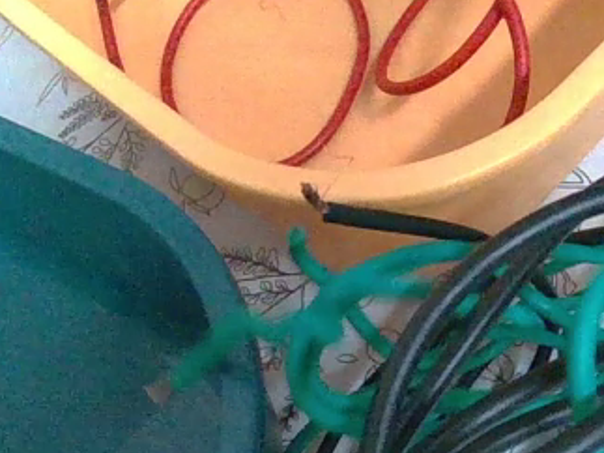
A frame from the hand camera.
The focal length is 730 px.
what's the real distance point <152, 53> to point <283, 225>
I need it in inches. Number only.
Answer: 3.9
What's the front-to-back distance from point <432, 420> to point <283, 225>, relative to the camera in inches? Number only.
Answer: 2.2
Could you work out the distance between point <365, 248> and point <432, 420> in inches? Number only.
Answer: 2.1
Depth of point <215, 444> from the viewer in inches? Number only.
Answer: 6.5
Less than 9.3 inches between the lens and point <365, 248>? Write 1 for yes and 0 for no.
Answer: 1
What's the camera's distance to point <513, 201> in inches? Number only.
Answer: 5.5
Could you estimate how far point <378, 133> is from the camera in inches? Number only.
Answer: 7.7
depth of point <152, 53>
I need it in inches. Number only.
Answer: 8.8
